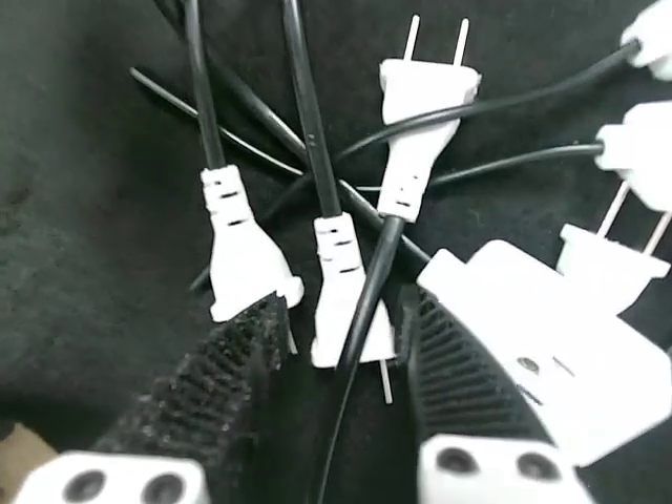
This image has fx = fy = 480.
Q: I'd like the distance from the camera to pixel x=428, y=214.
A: roughly 13.2cm
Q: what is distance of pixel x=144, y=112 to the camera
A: roughly 14.0cm
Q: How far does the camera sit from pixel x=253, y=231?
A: roughly 12.1cm
